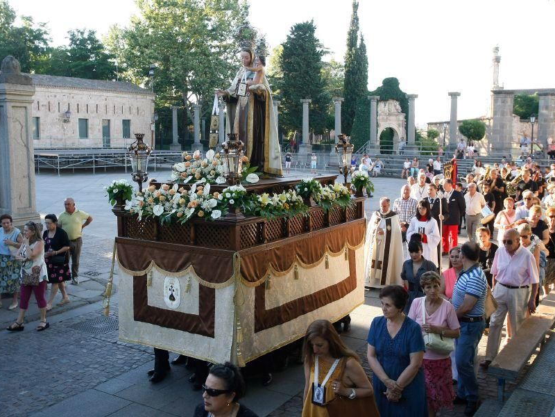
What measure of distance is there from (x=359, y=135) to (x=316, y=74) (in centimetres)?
892

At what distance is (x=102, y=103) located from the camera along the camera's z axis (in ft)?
168

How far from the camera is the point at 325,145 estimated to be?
5321 centimetres

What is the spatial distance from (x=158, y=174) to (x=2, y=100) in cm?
3027

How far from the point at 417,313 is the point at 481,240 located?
9.60ft

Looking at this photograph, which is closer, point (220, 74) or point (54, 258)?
point (54, 258)

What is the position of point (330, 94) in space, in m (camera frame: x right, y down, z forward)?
(5.38, -11.59, 58.45)

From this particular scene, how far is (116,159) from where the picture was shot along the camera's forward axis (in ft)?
141

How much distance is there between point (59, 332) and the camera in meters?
8.70

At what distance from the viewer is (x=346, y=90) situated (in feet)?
180

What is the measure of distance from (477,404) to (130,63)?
182 feet

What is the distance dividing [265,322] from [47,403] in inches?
102

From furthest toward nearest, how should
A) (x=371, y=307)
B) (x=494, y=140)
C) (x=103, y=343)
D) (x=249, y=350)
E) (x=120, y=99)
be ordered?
(x=120, y=99), (x=494, y=140), (x=371, y=307), (x=103, y=343), (x=249, y=350)

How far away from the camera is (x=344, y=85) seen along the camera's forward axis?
55.2 meters

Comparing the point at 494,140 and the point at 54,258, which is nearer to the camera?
the point at 54,258

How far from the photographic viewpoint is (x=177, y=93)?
57003mm

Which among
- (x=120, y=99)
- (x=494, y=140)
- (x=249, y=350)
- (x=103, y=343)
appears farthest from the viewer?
(x=120, y=99)

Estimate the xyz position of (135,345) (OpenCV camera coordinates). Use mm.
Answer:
(-2048, 1967, 8244)

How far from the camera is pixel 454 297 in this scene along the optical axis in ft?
20.1

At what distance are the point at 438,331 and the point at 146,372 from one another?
3.78 m

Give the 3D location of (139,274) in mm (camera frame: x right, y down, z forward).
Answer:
(-1690, 809, 6975)

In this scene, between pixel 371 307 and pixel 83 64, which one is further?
pixel 83 64

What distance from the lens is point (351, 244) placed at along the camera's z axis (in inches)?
344
